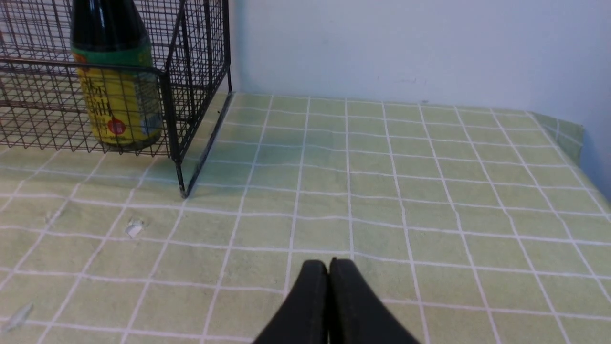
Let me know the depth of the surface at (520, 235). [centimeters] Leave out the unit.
38.9

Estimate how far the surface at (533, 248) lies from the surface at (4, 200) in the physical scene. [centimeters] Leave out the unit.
46.0

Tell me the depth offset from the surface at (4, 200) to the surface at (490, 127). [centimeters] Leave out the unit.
18.1

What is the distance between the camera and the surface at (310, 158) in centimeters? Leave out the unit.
46.6

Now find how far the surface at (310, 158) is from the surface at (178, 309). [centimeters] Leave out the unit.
22.0

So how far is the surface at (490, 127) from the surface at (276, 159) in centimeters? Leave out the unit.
28.7

